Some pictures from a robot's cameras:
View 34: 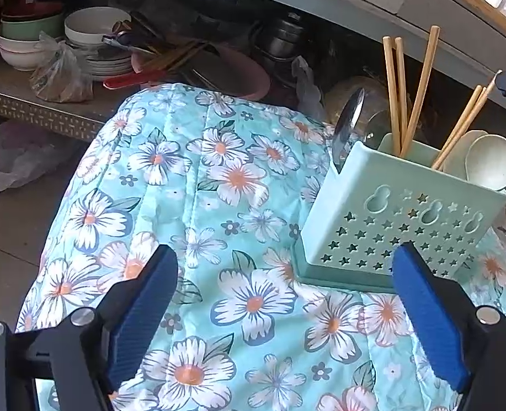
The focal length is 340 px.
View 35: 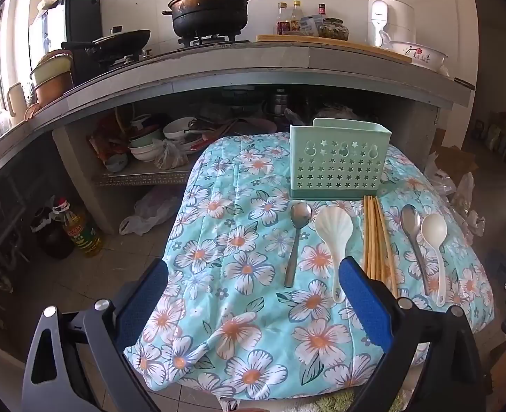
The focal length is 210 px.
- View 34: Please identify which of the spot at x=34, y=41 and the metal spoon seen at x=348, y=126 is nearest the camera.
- the metal spoon seen at x=348, y=126
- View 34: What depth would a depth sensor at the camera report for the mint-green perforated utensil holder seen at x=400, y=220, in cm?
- 26.9 centimetres
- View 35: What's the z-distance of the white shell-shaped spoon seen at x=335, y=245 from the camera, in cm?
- 31.6 centimetres
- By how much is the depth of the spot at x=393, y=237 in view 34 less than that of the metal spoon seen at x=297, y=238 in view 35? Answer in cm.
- 5.1 centimetres
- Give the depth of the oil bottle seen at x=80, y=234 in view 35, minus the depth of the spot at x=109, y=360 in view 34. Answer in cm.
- 73.9 centimetres
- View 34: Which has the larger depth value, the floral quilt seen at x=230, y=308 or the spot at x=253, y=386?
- the floral quilt seen at x=230, y=308
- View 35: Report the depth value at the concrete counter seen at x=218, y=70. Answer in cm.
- 45.1 centimetres
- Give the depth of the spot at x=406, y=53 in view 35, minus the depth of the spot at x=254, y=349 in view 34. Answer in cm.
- 15.0 centimetres
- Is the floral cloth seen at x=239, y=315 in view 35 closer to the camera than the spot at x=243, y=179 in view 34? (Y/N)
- Y
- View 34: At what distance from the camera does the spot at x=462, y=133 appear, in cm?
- 28.3 centimetres
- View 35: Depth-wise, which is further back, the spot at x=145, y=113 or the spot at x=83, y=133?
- the spot at x=145, y=113
